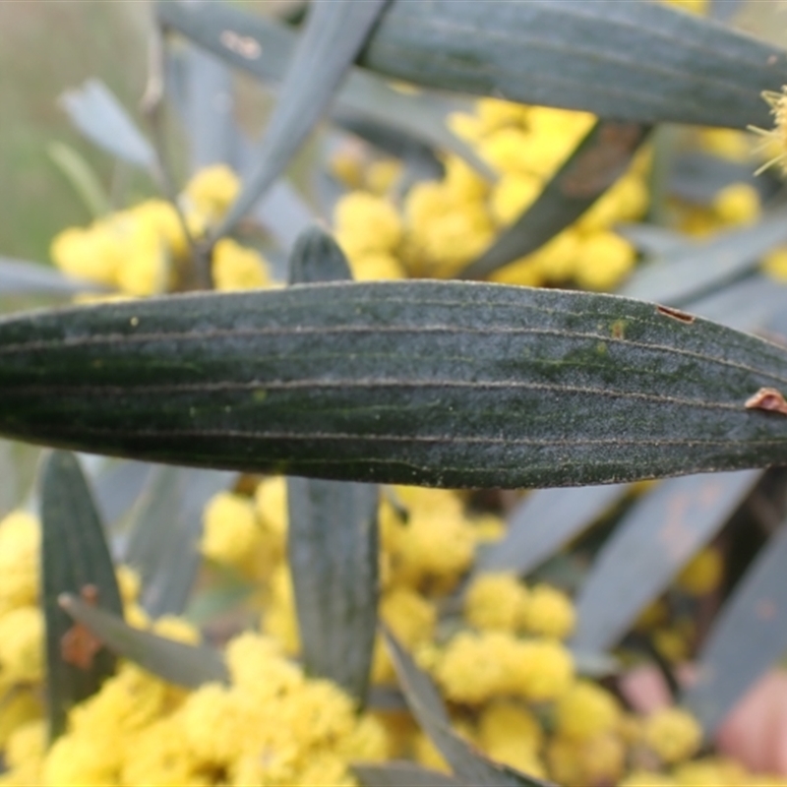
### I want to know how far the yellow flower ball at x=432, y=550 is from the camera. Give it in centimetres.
~10.3 cm.

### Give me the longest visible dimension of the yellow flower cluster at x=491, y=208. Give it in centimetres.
~3.0 cm.

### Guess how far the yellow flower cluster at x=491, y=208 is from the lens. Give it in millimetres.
~127 mm.

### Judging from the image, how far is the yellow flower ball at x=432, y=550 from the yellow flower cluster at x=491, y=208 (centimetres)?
~4.0 cm.

